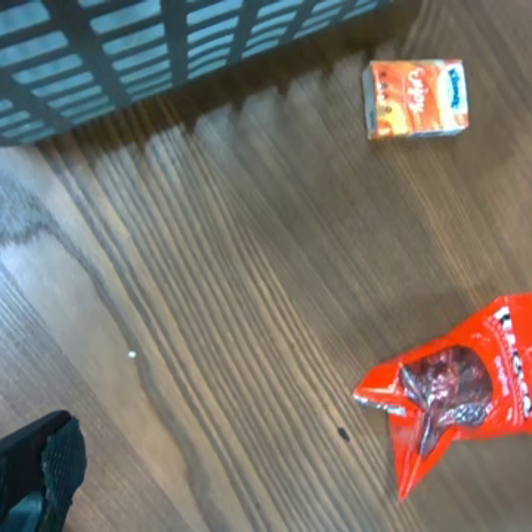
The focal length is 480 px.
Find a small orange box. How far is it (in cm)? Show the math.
Pixel: (415, 89)
Endpoints: (365, 100), (466, 96)
Apparent size = √((466 − 365)² + (100 − 96)²) = 101 px
Physical size ≈ 7.7 cm
Distance = focal length × physical size / apparent size = 480 × 7.7 / 101 = 36.6 cm
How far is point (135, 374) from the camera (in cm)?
33.4
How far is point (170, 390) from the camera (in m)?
0.339
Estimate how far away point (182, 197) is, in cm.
33.8
